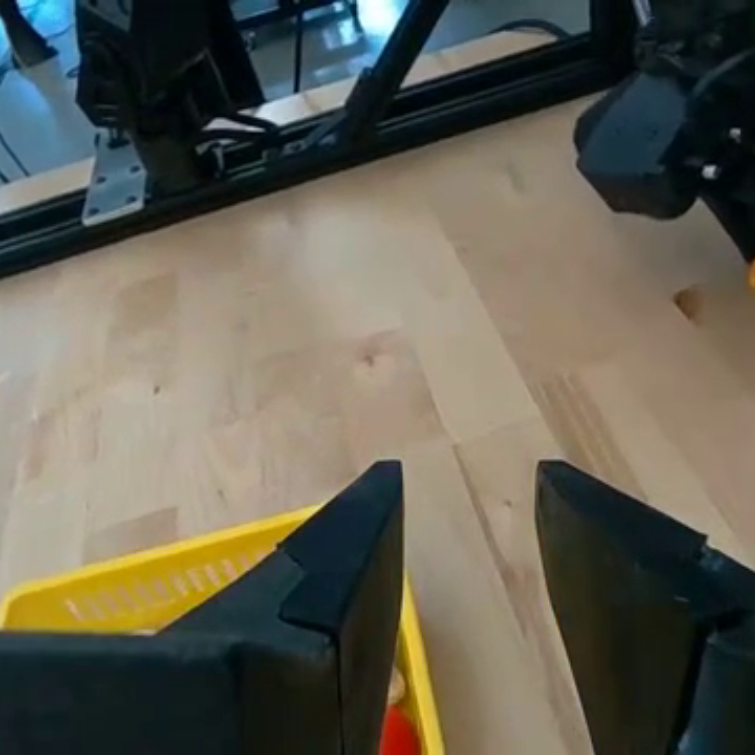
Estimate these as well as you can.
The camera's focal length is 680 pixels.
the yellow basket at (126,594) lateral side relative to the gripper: Left
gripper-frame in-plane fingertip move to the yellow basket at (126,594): Left by 11.8 cm, then down by 10.7 cm
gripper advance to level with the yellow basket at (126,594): 11.7 cm
